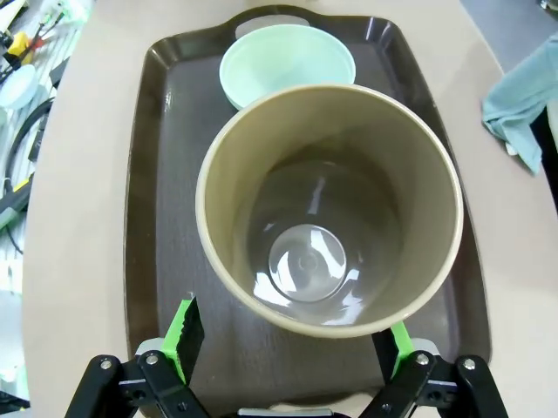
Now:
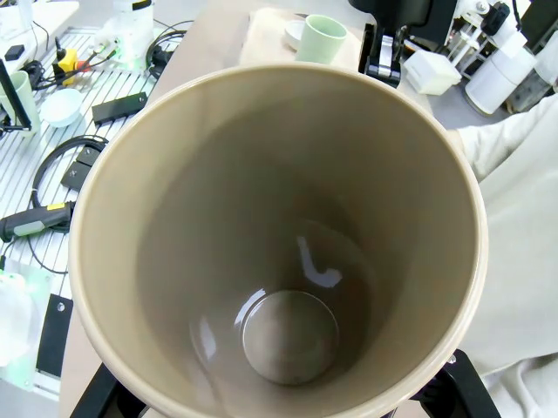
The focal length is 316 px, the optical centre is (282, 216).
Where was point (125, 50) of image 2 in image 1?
[72, 8]
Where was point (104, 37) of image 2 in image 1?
[48, 5]
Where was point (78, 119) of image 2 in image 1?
[39, 90]
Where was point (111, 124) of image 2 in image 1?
hidden
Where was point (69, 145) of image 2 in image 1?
[32, 119]
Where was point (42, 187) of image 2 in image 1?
[14, 172]
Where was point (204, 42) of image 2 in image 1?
out of view
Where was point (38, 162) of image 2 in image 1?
[8, 149]
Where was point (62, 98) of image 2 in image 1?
[17, 78]
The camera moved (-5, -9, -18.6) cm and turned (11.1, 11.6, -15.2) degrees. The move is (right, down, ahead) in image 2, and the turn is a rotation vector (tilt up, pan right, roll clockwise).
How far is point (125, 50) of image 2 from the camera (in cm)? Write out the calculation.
In image 1: (72, 8)
Lens distortion: too large to triangulate
Depth by eye ≈ 73.0 cm
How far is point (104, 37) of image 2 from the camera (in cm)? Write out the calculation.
In image 1: (48, 5)
Lens distortion: too large to triangulate
Depth by eye ≈ 69.2 cm
